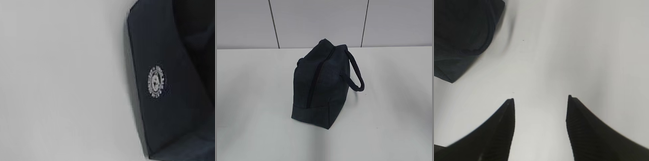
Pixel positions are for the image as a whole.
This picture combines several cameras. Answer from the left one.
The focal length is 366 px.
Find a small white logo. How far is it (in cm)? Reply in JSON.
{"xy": [156, 81], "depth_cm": 38.2}
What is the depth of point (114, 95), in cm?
44.7
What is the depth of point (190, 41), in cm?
33.5
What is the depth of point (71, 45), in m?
0.475
